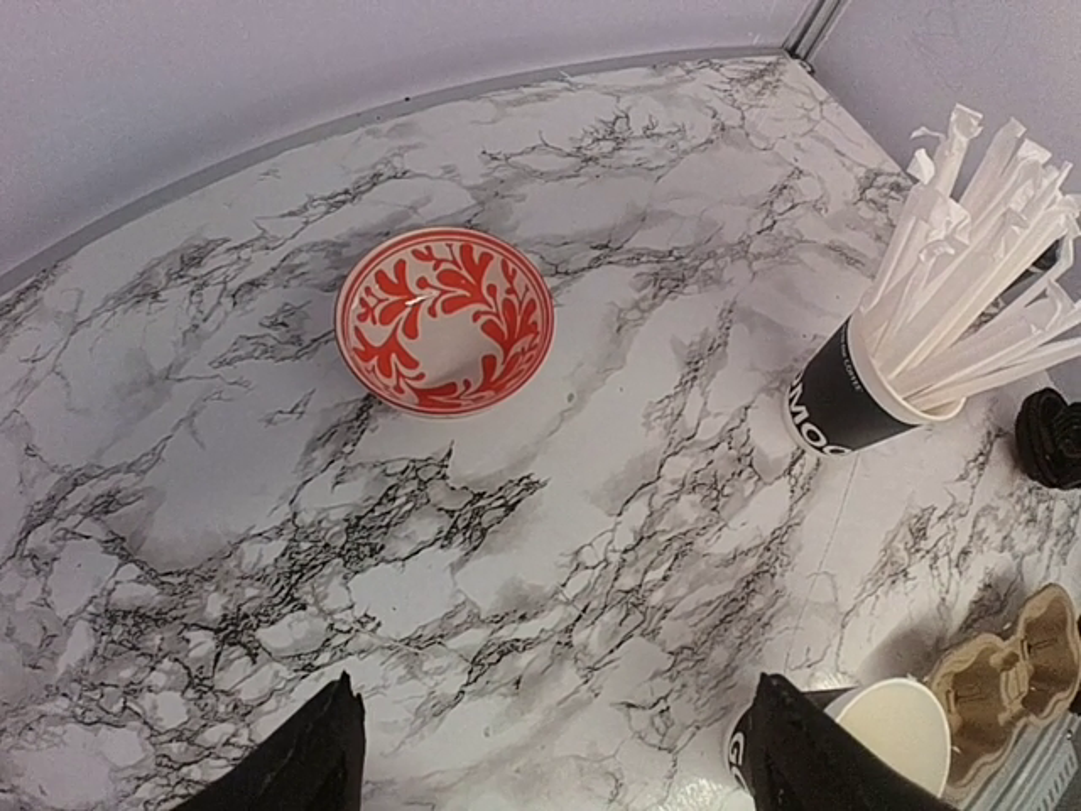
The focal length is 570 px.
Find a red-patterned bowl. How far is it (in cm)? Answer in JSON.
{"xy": [445, 320], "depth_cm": 33.6}
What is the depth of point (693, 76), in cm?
51.2
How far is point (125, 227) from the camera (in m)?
0.336
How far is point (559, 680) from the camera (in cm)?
28.6
